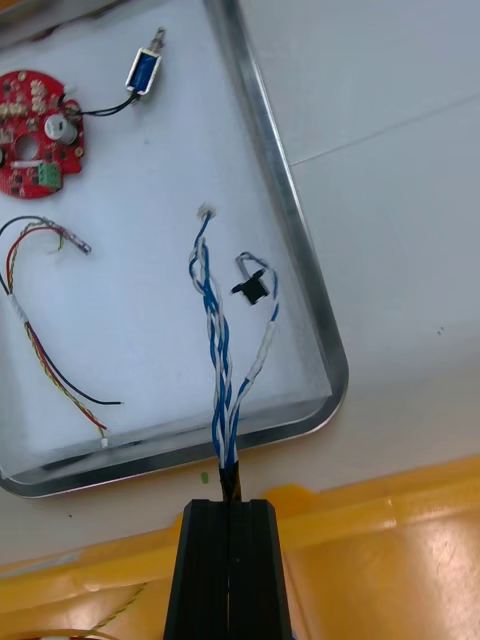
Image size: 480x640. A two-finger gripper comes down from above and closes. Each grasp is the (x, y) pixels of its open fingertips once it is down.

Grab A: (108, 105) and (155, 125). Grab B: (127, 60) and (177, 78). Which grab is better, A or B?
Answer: B

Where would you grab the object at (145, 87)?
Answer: [[123, 75], [170, 95]]

